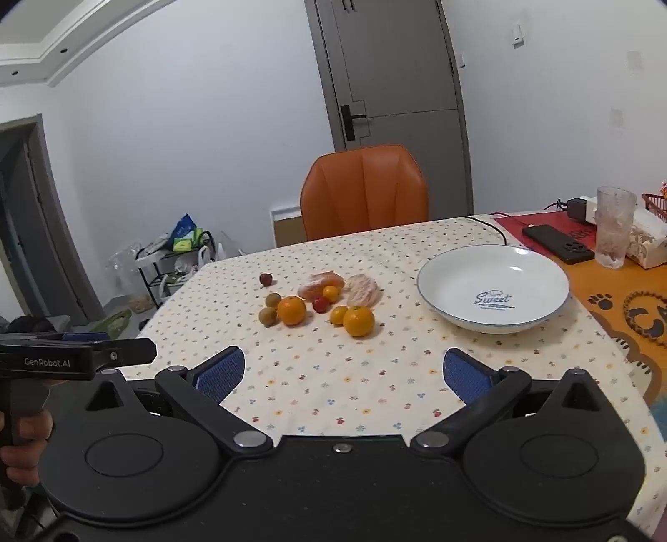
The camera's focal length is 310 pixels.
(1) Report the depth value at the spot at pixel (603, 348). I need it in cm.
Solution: 24.8 centimeters
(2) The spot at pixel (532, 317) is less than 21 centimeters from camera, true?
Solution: no
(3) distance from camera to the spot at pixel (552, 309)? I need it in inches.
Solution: 11.4 inches
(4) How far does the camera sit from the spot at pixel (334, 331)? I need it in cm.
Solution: 40.4 centimeters
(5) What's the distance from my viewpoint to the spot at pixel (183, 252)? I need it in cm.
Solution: 197.3 centimeters
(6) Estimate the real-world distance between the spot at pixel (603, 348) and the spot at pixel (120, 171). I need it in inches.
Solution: 110.4 inches
